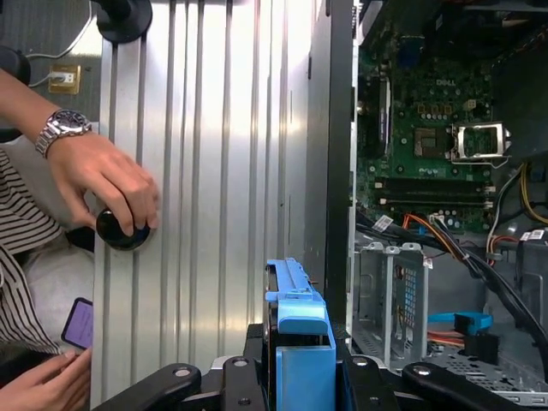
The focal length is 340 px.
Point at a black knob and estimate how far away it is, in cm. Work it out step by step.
Location: (121, 232)
Edges: (96, 223), (143, 242)
Apparent size = sqrt((143 - 96)^2 + (242 - 223)^2) = 51 px
Actual size: about 6.1 cm
Distance from the camera = focal length * actual size / apparent size = 340 * 6.1 / 51 = 40.7 cm
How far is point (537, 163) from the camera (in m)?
0.446
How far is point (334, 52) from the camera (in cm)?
29.8
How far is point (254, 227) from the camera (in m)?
0.473
